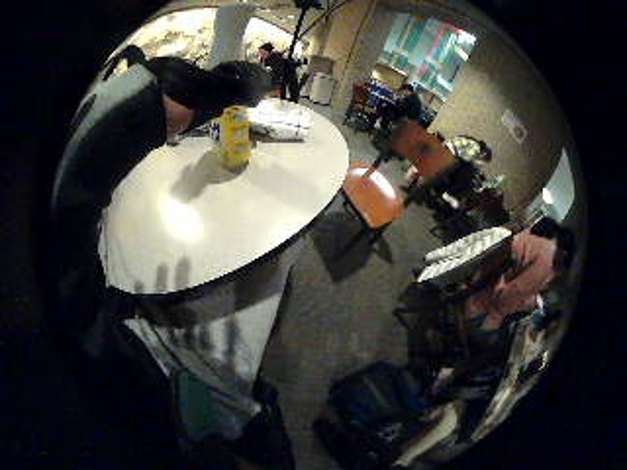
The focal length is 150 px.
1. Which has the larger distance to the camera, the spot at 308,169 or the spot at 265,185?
the spot at 308,169
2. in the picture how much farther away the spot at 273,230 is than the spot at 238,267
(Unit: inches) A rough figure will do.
1 inch
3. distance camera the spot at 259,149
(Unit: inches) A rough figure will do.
10 inches
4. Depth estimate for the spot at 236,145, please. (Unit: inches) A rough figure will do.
7 inches
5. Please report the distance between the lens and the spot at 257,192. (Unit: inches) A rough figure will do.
8 inches
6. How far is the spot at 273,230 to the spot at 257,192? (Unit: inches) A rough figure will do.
3 inches
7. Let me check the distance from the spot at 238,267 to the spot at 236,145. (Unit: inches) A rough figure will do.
7 inches
